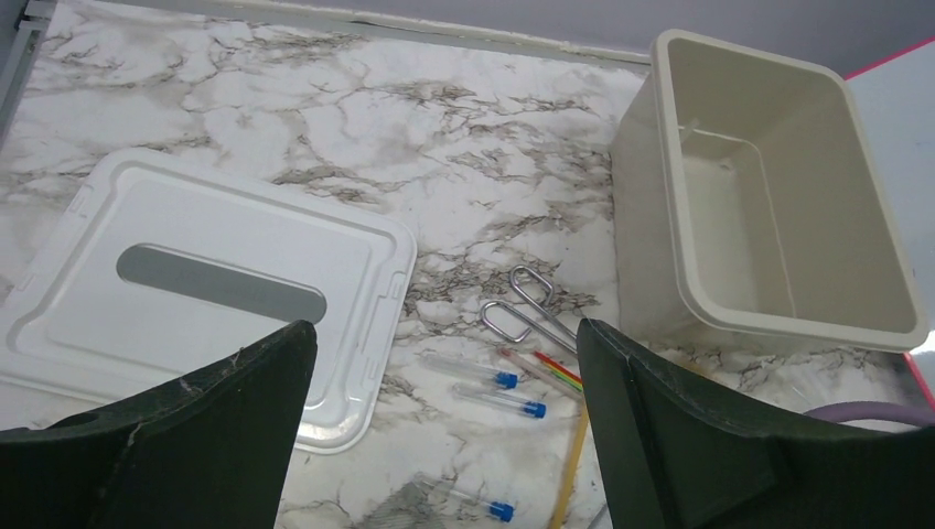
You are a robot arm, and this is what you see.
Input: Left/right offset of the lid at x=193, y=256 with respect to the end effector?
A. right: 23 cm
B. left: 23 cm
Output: B. left: 23 cm
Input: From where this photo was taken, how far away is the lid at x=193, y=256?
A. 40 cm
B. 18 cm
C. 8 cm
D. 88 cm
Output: A. 40 cm
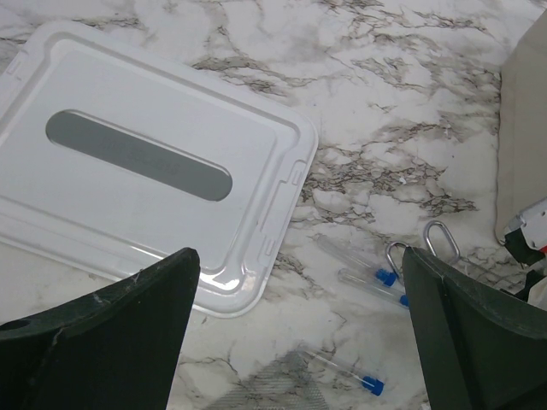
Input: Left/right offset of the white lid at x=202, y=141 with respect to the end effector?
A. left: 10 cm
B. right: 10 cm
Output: A. left: 10 cm
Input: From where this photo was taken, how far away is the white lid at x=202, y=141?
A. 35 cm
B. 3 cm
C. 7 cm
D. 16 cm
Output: A. 35 cm
